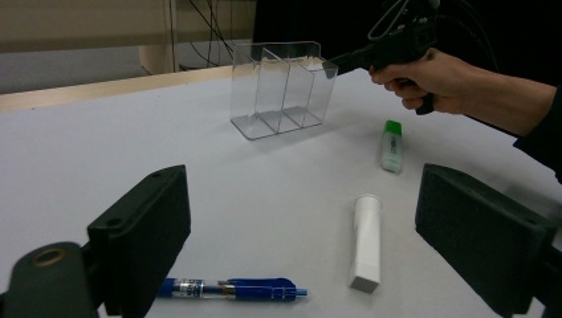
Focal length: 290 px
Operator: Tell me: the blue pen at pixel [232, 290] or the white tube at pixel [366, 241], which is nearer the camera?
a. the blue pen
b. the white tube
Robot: a. the blue pen
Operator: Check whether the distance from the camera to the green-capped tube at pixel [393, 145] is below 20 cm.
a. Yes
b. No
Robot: b. No
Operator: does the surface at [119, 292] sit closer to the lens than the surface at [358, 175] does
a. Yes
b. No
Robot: a. Yes
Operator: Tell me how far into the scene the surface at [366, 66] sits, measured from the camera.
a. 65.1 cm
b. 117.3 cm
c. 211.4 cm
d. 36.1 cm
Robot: d. 36.1 cm
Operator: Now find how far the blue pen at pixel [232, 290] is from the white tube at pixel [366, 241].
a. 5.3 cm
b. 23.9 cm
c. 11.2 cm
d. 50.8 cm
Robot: c. 11.2 cm
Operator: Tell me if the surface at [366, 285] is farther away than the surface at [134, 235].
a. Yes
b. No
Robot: a. Yes
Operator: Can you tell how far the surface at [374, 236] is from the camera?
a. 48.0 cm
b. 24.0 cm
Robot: b. 24.0 cm
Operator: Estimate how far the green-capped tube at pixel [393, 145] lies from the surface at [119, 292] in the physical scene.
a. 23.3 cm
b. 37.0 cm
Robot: b. 37.0 cm
